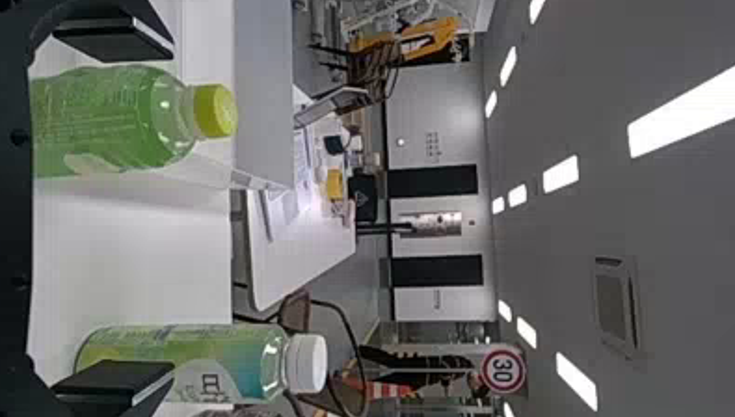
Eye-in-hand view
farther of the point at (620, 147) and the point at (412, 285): the point at (412, 285)
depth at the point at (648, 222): 3.0 m
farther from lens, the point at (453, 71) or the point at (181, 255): the point at (453, 71)
